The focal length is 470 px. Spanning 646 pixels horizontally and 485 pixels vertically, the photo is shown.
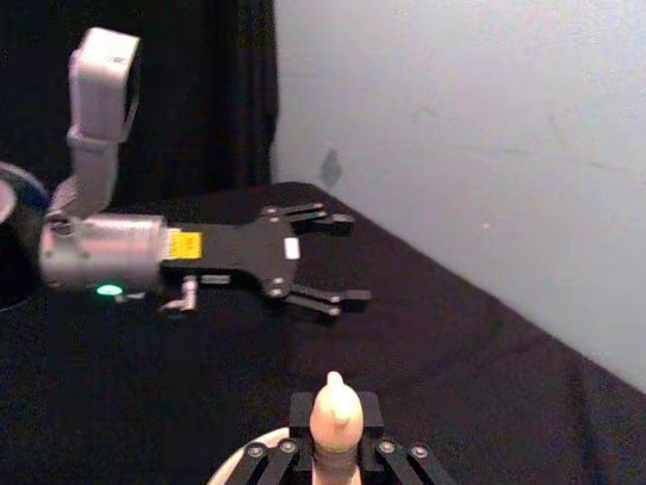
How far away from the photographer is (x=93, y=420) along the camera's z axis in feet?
1.14

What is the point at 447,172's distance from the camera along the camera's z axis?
0.58 m

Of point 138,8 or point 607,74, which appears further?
point 138,8

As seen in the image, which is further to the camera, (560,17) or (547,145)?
(547,145)

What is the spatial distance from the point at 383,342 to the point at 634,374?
9.07 inches

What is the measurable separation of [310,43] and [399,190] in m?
0.31

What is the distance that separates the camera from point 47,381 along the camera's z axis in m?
0.38

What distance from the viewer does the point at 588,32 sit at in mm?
412

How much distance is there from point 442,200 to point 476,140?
0.09 metres

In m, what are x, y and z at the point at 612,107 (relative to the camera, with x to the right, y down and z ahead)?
(0.246, -0.115, 0.406)

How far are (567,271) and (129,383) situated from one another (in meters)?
0.42

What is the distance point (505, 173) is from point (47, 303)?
19.90 inches

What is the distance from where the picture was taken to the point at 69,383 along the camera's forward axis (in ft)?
1.25

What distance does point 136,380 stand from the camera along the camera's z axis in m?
0.39

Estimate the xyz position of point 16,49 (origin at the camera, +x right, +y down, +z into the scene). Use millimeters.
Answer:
(-490, -308, 741)

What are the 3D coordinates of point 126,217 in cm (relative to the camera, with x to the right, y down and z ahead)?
(-13.7, -1.7, 32.5)

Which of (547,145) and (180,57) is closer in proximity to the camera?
(547,145)

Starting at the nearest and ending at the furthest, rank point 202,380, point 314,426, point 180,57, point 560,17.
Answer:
point 314,426 → point 202,380 → point 560,17 → point 180,57

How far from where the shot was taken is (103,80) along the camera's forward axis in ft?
0.70

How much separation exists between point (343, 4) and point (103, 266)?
555 millimetres

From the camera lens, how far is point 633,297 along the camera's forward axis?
1.375 ft

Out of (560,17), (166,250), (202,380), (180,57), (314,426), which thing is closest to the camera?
(314,426)

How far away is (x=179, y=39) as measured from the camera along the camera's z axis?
0.85 meters
